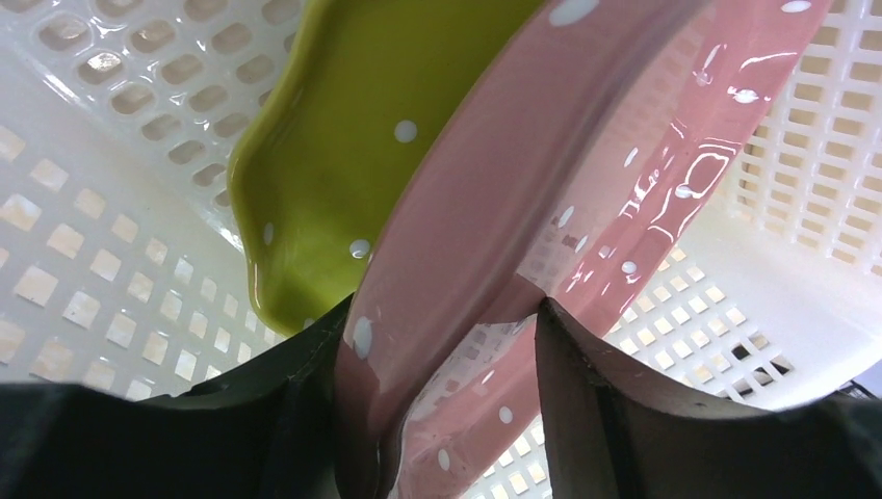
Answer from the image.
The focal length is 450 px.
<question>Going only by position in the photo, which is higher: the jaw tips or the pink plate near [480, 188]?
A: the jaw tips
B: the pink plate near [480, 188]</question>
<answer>B</answer>
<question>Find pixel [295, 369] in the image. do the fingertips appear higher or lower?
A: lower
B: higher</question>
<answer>B</answer>
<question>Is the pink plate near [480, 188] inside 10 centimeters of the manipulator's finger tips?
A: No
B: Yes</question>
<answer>B</answer>
